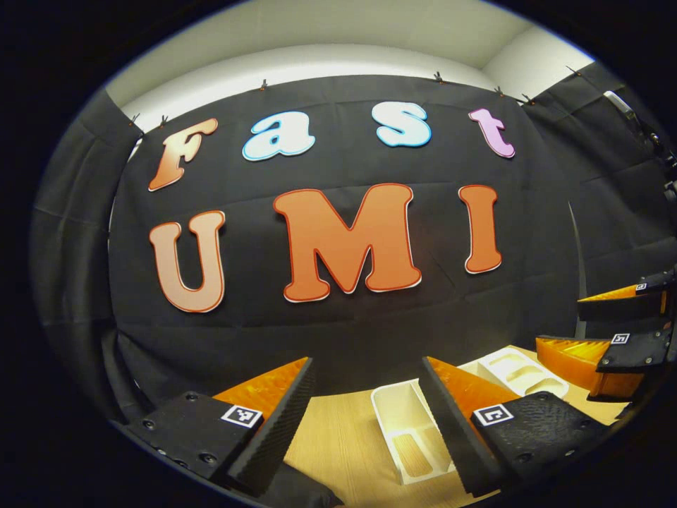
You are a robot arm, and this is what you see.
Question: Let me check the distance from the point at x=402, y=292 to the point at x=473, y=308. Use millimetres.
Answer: 263 mm

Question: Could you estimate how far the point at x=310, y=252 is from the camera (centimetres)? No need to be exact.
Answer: 57 cm

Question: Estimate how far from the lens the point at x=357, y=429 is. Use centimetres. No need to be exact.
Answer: 41 cm

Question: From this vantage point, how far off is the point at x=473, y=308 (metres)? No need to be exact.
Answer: 0.60 m

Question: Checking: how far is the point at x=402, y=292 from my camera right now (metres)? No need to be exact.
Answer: 0.59 m

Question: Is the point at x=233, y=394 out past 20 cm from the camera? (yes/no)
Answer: No

